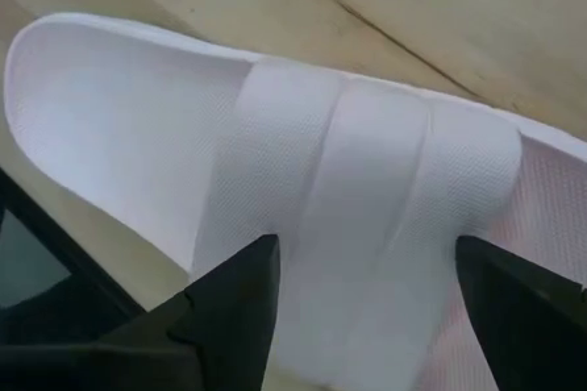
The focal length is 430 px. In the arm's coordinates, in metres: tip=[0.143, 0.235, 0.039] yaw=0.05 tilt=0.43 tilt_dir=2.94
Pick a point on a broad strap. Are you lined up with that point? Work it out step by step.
Broad strap: pixel (356, 195)
Where the gripper would land: (397, 235)
Gap right in the image ≈ -0.011 m
Gap up in the image ≈ 0.011 m
Image right, in the arm's axes = (cos(yaw), sin(yaw)) = (cos(0.05), sin(0.05)) = (0.999, 0.050)
Image up, in the arm's axes = (-sin(yaw), cos(yaw)) = (-0.050, 0.999)
Move = gap right × image right + gap up × image up = -0.011 × (0.999, 0.050) + 0.011 × (-0.050, 0.999) = (-0.012, 0.010) m
New position = tip + move = (0.143, 0.235) + (-0.012, 0.010) = (0.131, 0.245) m
Distance to move = √((-0.012)² + 0.010²) = 0.016 m
Lined up (within 0.02 m)? 0.016 < 0.02, so yes
